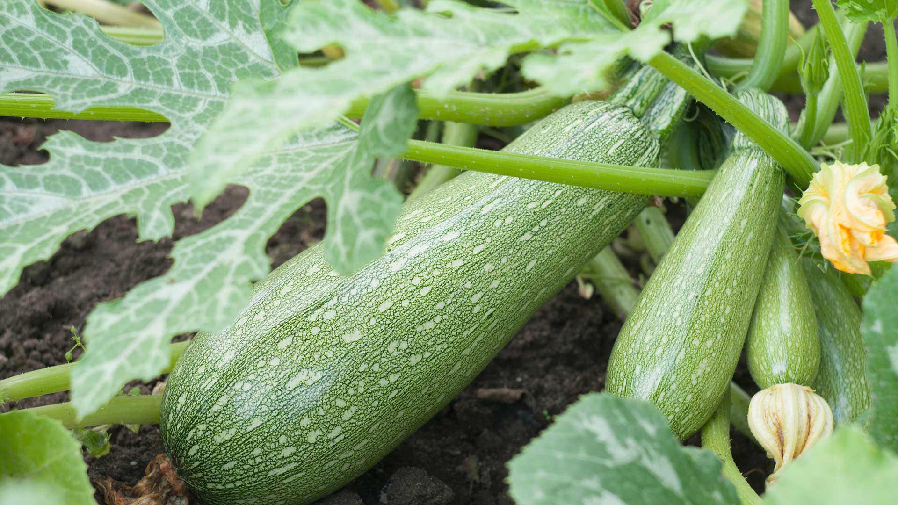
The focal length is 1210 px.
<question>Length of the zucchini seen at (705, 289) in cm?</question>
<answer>14.7 cm</answer>
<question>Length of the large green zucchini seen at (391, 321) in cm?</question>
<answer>27.2 cm</answer>
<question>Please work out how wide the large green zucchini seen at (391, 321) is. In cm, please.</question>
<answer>8.7 cm</answer>
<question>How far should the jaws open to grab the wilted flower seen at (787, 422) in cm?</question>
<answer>3.3 cm</answer>
